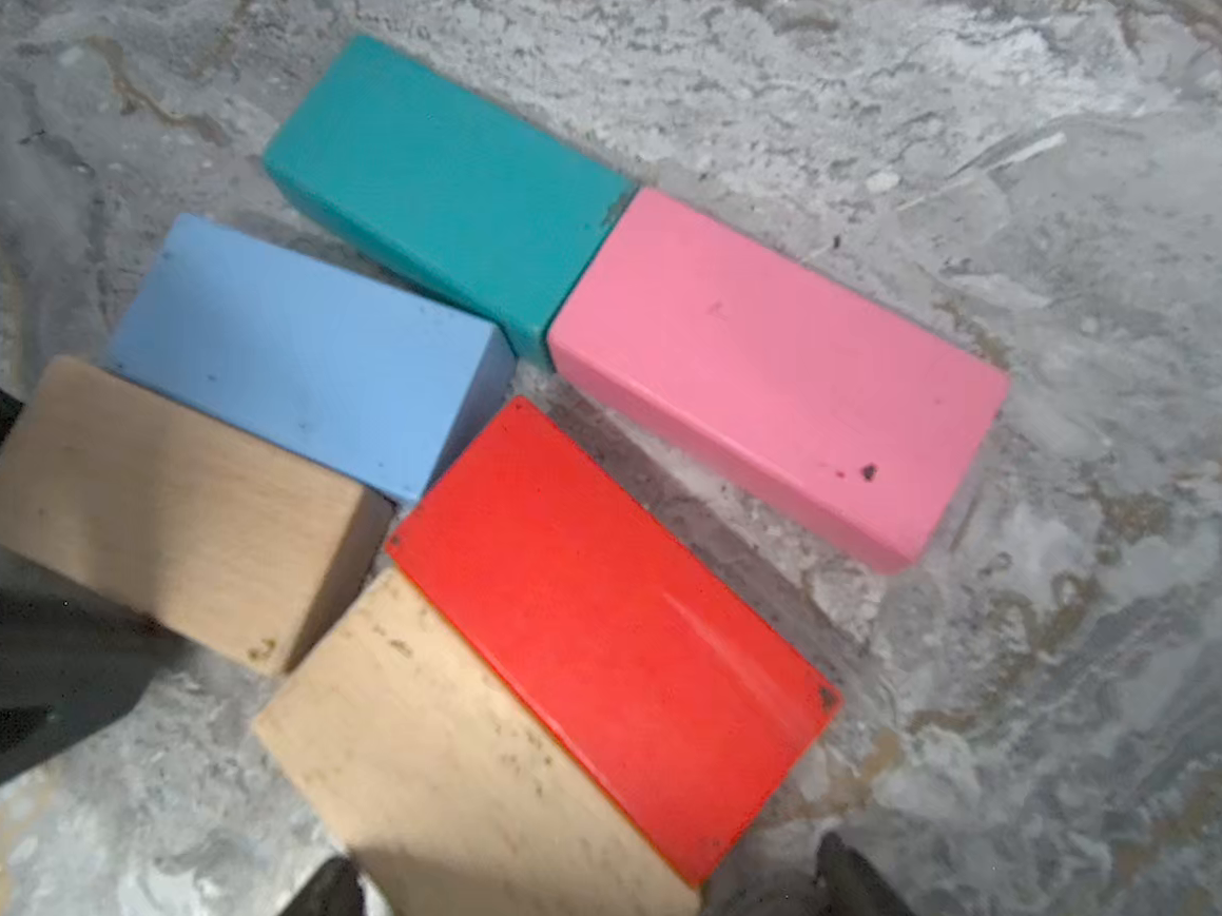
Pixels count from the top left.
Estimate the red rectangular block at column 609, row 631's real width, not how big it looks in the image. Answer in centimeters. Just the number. 2.8
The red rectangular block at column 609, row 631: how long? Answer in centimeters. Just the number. 5.7
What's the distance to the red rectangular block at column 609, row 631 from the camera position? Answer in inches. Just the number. 3.6
